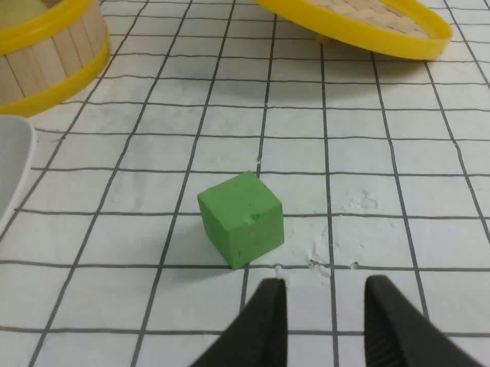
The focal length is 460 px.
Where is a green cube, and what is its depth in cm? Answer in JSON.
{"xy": [241, 219], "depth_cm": 24.4}
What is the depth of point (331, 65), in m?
0.435
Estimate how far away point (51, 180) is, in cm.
31.5
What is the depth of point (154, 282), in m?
0.258
